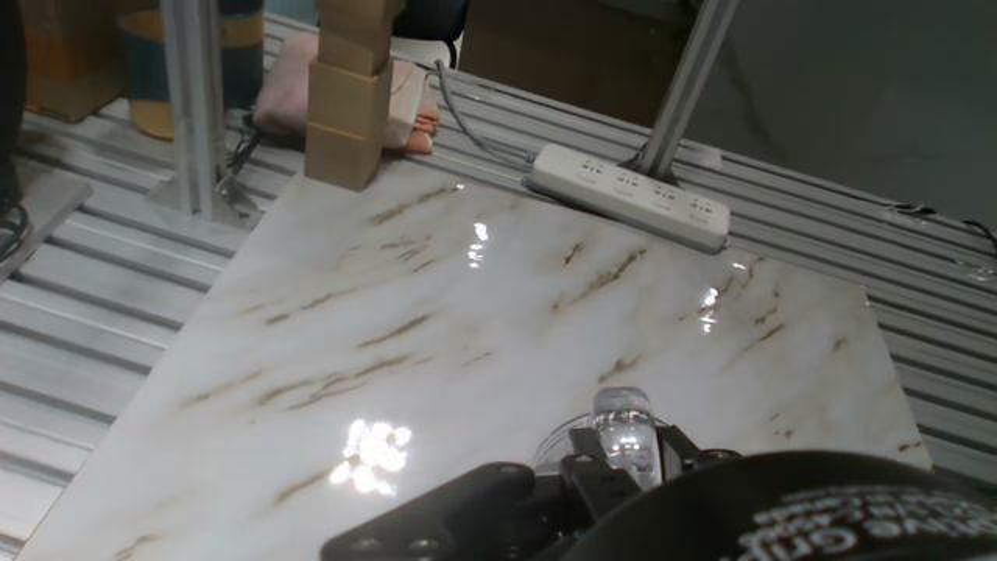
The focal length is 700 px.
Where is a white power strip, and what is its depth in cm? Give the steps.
Position in the image: (577, 178)
Edges: (535, 164), (727, 232)
Size in pixels = √((727 - 535)² + (232 - 164)²) = 204 px
Real size ≈ 21.8 cm
Distance from the camera = focal length × real size / size in pixels = 700 × 21.8 / 204 = 74.8 cm
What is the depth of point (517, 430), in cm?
51.8
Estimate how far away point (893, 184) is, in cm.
196.6
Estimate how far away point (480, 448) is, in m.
0.499
